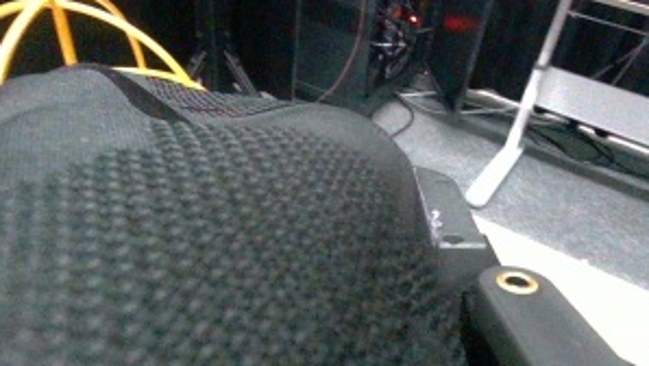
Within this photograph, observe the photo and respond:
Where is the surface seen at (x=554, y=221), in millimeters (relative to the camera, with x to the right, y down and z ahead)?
(772, 128, 1532)

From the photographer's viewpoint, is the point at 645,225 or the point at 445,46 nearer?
the point at 645,225

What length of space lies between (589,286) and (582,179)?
1.464 m

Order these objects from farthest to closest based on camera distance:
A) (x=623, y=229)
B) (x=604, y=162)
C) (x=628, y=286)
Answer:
1. (x=604, y=162)
2. (x=623, y=229)
3. (x=628, y=286)

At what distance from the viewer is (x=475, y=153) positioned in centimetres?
183.5

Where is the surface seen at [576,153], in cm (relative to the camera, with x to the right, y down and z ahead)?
(104.9, -12.3, 189.8)

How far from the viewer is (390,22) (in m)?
1.948

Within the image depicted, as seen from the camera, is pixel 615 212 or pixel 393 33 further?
pixel 393 33

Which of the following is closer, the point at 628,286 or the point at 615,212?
the point at 628,286

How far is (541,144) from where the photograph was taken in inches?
75.87

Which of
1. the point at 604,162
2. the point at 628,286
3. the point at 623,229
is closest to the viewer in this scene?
the point at 628,286

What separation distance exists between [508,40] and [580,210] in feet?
2.714

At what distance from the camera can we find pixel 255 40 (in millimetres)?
1647

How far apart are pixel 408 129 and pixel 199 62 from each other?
843 millimetres

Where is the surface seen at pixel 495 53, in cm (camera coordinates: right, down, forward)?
(76.0, -57.5, 205.1)

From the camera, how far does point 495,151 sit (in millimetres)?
1860

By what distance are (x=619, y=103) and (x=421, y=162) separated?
2.233 ft

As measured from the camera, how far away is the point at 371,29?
155.9 centimetres

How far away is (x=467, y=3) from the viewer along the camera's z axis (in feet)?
5.491

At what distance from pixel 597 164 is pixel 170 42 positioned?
1666mm

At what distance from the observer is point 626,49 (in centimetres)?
164.4

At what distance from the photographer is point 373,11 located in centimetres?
152.0

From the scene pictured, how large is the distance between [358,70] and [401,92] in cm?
51.3
